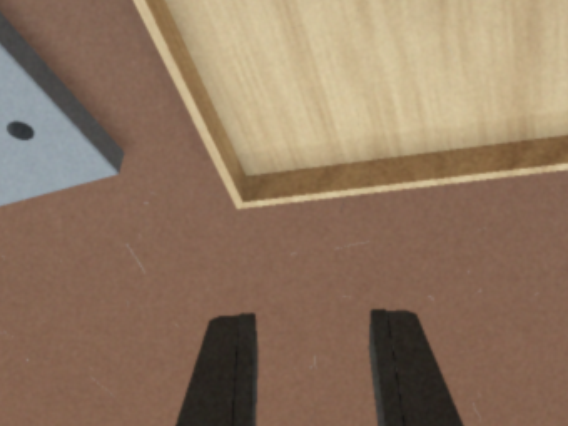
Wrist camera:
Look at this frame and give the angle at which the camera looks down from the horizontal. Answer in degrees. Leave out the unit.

37

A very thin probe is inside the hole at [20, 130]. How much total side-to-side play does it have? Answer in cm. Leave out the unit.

0.7

